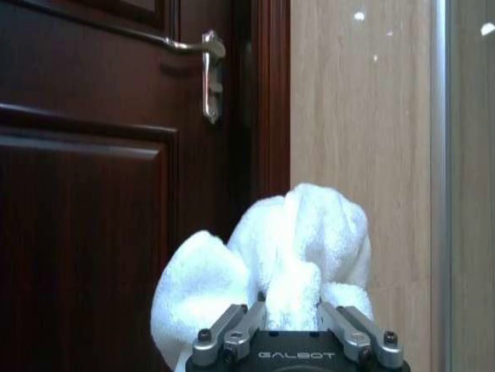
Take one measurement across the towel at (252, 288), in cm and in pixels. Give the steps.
Actual size ≈ 18.0 cm
Edge pixels: (153, 336), (367, 234)
Size in pixels = √((367 - 153)² + (336 - 234)²) = 237 px
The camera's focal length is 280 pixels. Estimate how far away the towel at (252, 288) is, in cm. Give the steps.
Depth = focal length · actual size / size in pixels = 280 · 18.0 / 237 = 21.3 cm
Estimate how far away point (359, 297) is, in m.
0.216
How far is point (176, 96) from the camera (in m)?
0.569
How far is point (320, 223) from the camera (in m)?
0.216
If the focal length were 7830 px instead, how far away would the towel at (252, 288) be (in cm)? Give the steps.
Depth = focal length · actual size / size in pixels = 7830 · 18.0 / 237 = 594.7 cm
